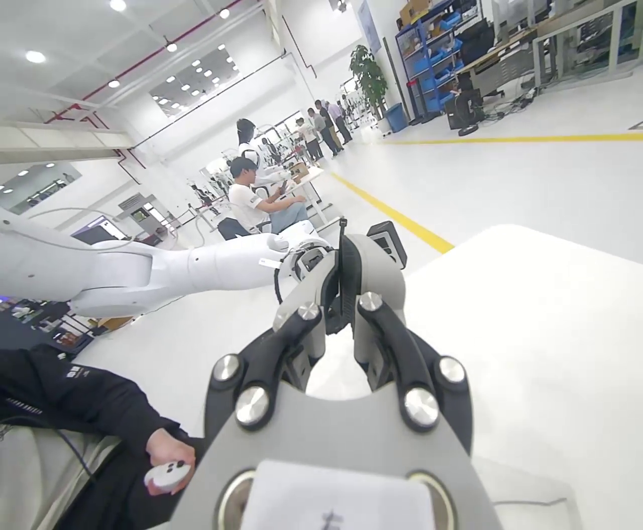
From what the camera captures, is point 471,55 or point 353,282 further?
point 471,55

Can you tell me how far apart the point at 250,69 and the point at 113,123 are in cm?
361.3

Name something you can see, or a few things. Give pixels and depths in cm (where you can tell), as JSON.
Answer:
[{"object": "black zip tie", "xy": [341, 235]}, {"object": "white table", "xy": [527, 311], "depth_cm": 38.3}]

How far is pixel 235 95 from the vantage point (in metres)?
5.792

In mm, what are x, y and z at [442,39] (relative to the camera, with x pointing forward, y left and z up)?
(4005, -1817, 3725)

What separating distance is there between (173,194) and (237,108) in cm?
287.9

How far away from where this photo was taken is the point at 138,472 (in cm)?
54.8

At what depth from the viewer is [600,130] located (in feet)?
5.952

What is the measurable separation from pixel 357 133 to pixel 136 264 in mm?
6766

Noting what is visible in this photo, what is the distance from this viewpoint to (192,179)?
6.001m

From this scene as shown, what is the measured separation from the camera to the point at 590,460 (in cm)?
23.4

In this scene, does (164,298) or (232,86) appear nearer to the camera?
(164,298)

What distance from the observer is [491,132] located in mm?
2841

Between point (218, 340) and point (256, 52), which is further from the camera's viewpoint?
point (256, 52)

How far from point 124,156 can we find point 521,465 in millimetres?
8209

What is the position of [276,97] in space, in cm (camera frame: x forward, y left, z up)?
(602.6, 173.9, 406.4)

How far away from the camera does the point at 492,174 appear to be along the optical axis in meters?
2.086

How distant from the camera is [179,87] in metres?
5.491
